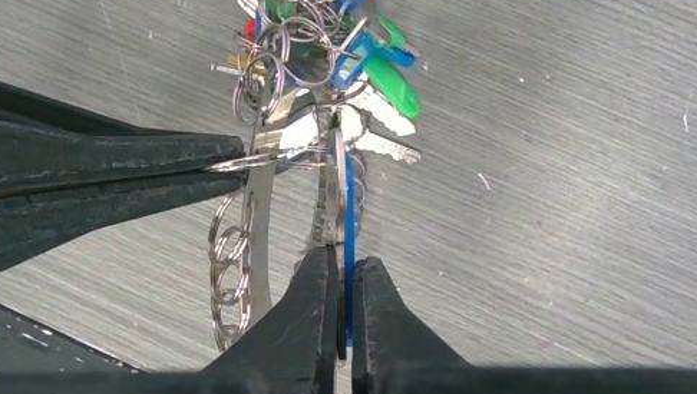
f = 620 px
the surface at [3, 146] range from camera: 12.4 centimetres
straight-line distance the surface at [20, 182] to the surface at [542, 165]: 23.2 centimetres
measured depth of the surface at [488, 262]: 30.8 centimetres
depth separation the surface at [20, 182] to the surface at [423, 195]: 17.8 centimetres
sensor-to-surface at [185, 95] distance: 31.1 centimetres
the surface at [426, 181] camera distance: 30.4 centimetres
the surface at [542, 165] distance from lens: 29.5 centimetres
